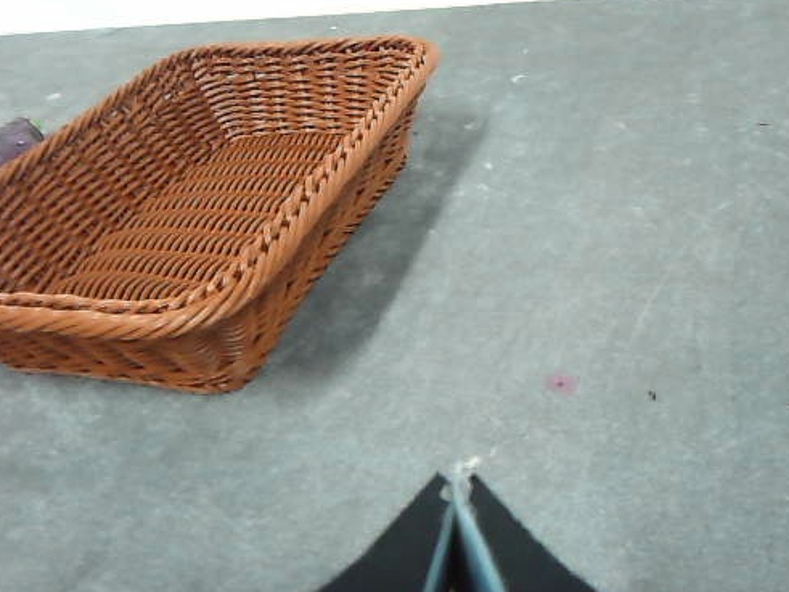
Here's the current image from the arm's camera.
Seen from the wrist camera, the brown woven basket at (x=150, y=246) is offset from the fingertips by 17.2 centimetres to the left.
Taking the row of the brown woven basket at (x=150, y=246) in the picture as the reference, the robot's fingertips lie below it.
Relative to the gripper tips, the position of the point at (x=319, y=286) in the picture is higher.
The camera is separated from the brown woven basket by 40.1 centimetres.
